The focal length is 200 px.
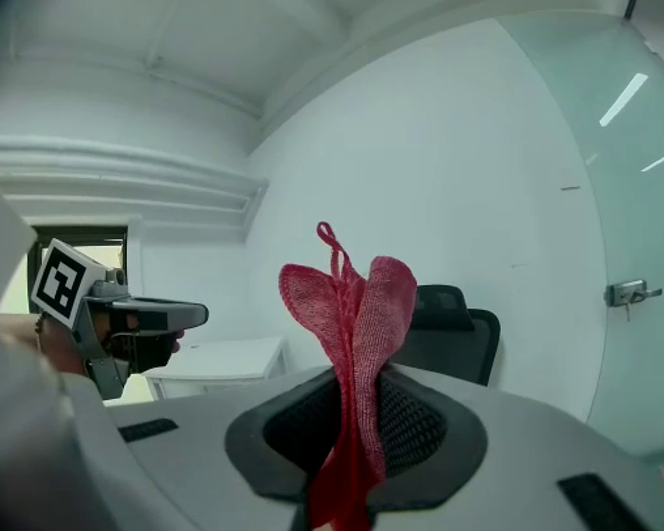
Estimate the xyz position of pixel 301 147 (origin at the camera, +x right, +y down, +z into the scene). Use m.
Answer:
(-0.249, -0.874, 1.353)

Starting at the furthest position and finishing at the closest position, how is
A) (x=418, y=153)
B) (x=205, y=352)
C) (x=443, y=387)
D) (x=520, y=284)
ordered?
1. (x=205, y=352)
2. (x=418, y=153)
3. (x=520, y=284)
4. (x=443, y=387)

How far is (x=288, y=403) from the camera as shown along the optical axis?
0.212 ft

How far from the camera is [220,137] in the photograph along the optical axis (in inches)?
67.83

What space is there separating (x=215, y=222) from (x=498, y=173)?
2.149 metres

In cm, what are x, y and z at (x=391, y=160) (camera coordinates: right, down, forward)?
(29.1, -54.3, 90.7)

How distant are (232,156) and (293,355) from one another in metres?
1.960

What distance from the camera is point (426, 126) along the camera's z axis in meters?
0.772

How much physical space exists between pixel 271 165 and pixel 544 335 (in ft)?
6.872

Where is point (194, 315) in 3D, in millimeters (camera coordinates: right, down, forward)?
(-168, 59, 217)

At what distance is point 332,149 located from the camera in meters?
1.156

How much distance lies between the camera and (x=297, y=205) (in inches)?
54.28

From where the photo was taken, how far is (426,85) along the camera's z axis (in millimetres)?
743

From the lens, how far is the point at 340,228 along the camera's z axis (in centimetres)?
113.5

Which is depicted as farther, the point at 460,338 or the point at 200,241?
the point at 200,241

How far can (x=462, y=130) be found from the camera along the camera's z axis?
666mm

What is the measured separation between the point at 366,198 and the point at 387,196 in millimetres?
124

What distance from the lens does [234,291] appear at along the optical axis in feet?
5.948

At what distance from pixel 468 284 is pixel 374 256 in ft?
1.553

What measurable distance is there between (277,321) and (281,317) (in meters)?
0.069

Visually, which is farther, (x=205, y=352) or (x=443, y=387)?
(x=205, y=352)

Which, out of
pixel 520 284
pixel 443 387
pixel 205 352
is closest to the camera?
pixel 443 387
